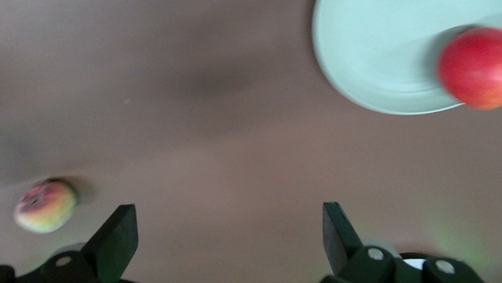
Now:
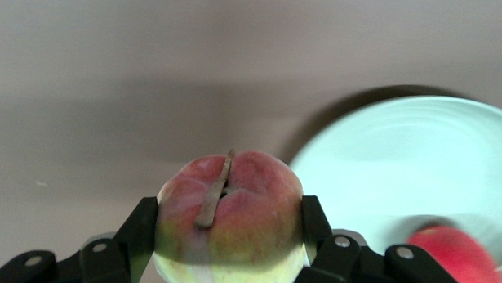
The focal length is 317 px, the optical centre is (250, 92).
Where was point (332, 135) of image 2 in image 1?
out of view
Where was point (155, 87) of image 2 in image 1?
out of view
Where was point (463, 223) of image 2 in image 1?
[491, 25]
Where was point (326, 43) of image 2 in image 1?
out of view
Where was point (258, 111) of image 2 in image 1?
out of view
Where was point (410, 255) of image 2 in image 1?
on the gripper
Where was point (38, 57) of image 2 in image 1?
out of view
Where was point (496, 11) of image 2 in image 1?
out of view
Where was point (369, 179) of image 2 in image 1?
[389, 7]
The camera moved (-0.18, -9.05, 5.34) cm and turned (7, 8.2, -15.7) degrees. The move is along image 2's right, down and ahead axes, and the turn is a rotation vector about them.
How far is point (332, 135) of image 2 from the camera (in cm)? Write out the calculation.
Match in image 1: out of view, so can't triangulate
Estimated depth ≈ 26.6 cm
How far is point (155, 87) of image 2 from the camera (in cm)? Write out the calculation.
Match in image 1: out of view, so can't triangulate
Estimated depth ≈ 27.7 cm
